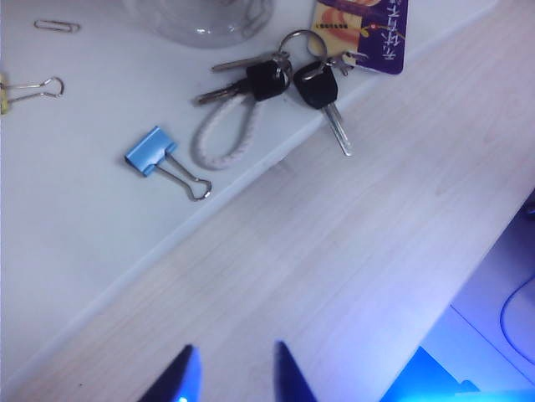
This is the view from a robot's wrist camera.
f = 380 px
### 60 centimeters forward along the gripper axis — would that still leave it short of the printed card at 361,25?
Nope

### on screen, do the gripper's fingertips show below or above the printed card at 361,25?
The gripper's fingertips appear below the printed card at 361,25 in the image.

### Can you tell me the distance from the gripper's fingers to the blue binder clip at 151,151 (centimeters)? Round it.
About 15 centimeters straight-line.

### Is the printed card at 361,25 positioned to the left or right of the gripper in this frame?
From what I can see, right.

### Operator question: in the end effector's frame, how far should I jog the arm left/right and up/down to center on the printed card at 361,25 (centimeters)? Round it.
It's 7 centimeters right and 6 centimeters up in the gripper's frame.

